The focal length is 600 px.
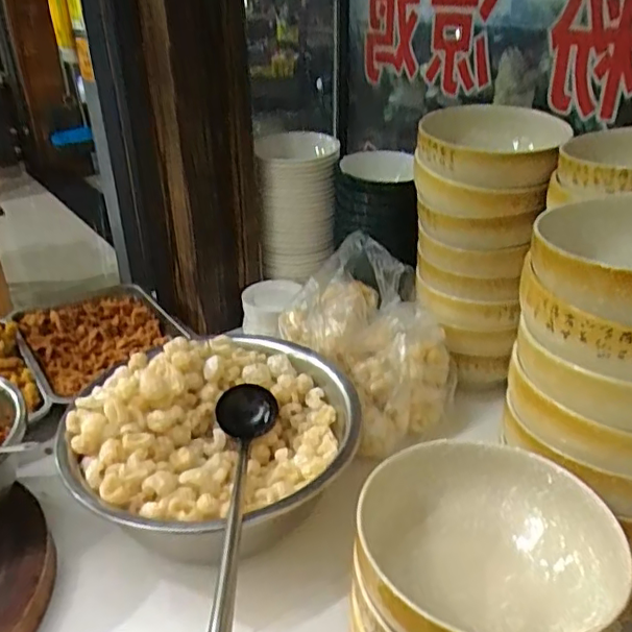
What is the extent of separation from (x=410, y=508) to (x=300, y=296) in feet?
1.446

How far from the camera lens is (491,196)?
30.66 inches

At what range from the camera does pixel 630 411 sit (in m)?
0.485

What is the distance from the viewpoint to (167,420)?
2.445 ft

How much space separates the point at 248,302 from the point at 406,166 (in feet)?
1.229

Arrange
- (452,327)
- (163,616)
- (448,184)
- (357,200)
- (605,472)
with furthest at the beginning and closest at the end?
1. (357,200)
2. (452,327)
3. (448,184)
4. (163,616)
5. (605,472)

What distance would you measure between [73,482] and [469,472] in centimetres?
42.5

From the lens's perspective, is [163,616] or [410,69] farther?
[410,69]

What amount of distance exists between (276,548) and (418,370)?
326mm

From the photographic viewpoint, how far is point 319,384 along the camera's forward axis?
0.838m

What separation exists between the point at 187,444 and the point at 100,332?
0.428 metres

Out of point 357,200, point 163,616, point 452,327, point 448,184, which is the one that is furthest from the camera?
point 357,200

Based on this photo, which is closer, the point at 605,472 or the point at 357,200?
the point at 605,472

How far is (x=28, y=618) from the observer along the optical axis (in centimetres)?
61.6

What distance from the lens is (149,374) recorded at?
0.777 metres

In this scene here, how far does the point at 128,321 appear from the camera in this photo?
1110mm

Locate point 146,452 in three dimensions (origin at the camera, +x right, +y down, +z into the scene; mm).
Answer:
(-195, 157, 689)

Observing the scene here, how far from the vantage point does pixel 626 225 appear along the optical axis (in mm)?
573

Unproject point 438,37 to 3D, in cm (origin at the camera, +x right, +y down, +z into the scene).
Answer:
(20.8, -47.3, 101.4)

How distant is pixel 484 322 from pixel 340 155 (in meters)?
0.427

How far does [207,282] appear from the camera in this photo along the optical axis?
1.112m

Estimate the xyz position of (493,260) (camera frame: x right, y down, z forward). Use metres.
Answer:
(0.245, -0.077, 0.826)

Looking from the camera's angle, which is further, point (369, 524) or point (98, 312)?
point (98, 312)
